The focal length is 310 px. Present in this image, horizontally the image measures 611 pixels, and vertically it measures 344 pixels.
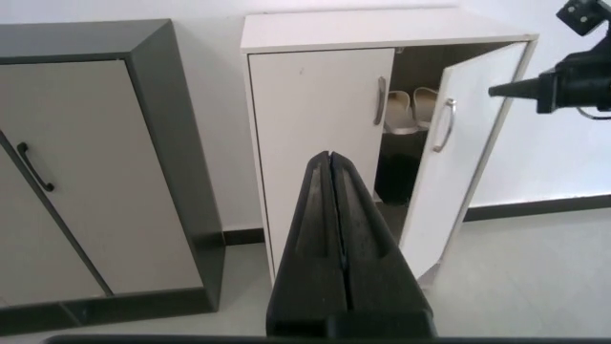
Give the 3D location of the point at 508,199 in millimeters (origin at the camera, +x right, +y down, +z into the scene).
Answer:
(714, 81, 1089)

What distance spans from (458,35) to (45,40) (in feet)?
2.180

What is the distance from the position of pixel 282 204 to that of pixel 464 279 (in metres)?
0.639

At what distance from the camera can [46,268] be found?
677 millimetres

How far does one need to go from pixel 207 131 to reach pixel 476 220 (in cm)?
93.0

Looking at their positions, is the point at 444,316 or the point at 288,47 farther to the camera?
the point at 444,316

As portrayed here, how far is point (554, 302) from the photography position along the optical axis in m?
0.884

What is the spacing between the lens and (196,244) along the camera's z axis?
0.714 meters

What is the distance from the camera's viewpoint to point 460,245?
1.007m

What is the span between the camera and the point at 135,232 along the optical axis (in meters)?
0.644

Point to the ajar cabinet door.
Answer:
(469, 143)

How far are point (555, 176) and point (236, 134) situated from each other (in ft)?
3.473

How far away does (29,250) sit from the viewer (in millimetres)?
640

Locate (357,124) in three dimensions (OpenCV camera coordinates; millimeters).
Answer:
(92, -90, 546)

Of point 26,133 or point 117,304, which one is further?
point 117,304

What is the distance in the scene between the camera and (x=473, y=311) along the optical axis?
2.800 feet

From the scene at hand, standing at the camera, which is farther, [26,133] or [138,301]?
[138,301]

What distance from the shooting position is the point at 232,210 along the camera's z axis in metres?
0.971
